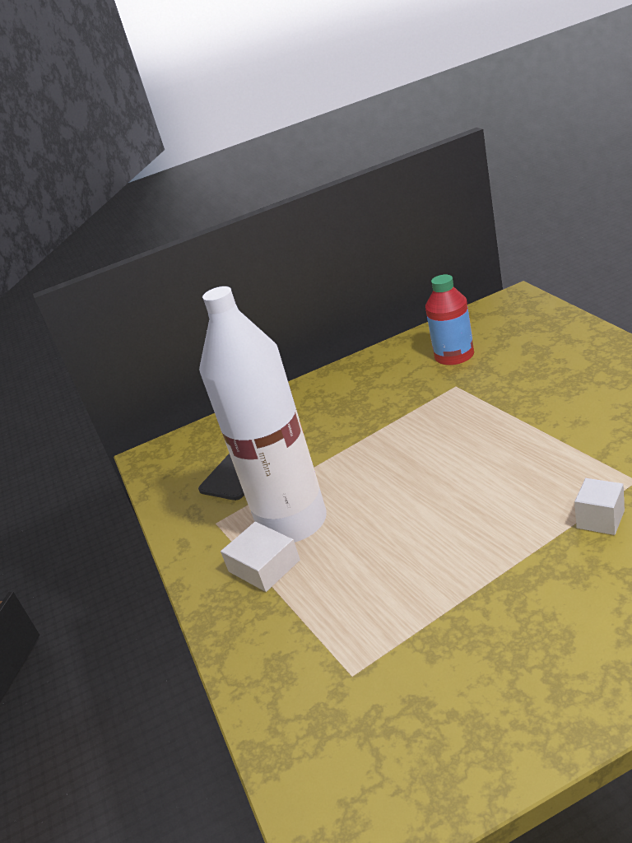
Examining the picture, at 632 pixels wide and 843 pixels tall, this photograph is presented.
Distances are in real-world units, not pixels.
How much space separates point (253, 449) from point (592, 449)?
0.410 m

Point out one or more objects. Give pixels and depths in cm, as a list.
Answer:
- bottle (259, 421): 88.0 cm
- cube (599, 505): 84.8 cm

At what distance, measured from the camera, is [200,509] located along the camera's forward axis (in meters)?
1.071

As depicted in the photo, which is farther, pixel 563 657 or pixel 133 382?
pixel 133 382

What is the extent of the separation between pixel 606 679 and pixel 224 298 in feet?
1.672

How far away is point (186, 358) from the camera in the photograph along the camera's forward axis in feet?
4.289

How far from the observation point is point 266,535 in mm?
942

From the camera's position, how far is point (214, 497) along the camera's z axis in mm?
1086

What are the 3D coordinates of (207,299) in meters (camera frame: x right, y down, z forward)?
(-0.111, -0.125, 0.836)

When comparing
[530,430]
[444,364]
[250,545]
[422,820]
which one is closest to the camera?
[422,820]

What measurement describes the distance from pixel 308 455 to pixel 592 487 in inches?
12.38

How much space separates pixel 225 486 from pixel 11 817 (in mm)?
848

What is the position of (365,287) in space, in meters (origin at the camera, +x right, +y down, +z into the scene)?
(0.084, -0.225, 1.379)

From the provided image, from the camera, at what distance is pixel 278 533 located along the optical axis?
3.083 ft

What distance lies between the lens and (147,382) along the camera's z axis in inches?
51.15

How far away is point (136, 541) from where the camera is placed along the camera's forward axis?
2052 millimetres

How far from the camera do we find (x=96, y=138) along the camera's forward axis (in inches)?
185.82

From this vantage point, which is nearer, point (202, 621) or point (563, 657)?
point (563, 657)
